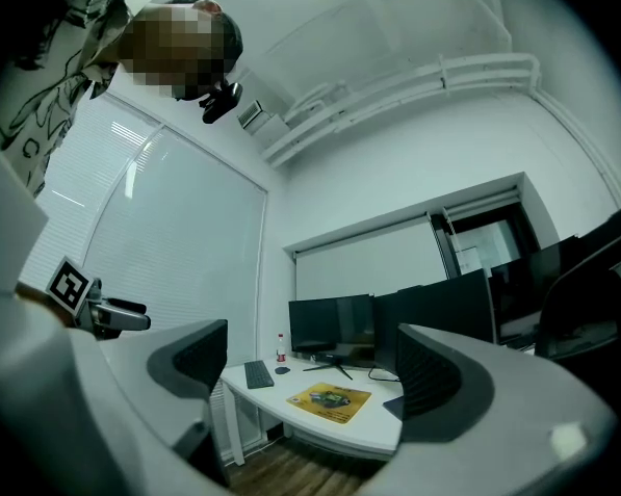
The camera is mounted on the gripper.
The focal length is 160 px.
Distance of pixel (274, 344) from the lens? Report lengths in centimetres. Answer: 117.3 centimetres.
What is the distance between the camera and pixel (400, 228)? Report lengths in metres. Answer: 1.117 metres.
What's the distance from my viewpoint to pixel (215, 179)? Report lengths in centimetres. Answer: 113.1 centimetres.
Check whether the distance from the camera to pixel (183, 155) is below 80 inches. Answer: Yep.
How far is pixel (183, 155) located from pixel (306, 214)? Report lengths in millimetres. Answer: 1193 millimetres.
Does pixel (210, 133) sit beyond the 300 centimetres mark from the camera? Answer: Nope.
